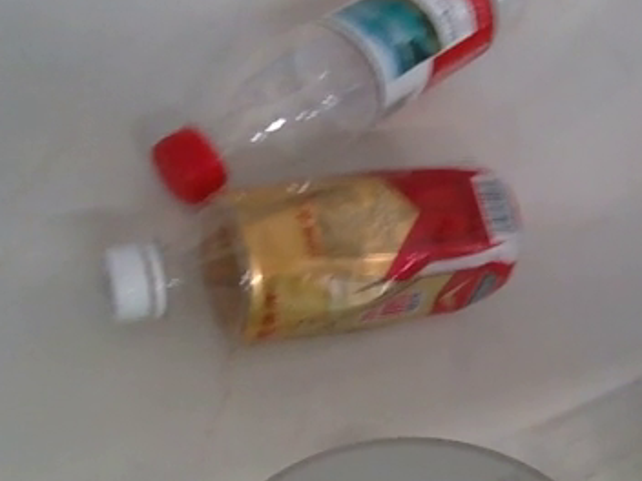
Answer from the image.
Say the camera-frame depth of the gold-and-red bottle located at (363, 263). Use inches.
11.9 inches
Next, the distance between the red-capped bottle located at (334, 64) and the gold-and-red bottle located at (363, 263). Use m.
0.097 metres
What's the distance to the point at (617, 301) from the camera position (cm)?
42.2 centimetres
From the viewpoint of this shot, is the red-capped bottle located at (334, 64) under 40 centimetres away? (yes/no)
Yes
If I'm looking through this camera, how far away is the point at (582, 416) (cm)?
38.3 centimetres
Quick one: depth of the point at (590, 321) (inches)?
16.1 inches
